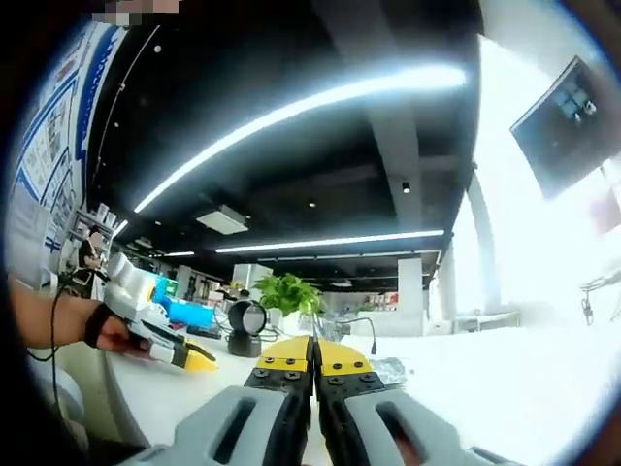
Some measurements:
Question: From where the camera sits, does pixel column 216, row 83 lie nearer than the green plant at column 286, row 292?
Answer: no

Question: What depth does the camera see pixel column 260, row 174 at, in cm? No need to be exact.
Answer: approximately 294 cm

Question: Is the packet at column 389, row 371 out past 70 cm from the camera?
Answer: no

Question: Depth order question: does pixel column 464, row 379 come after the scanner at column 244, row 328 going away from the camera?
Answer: no

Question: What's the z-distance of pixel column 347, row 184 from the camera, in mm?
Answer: approximately 3010 mm

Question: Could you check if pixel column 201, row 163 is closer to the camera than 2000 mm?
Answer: no

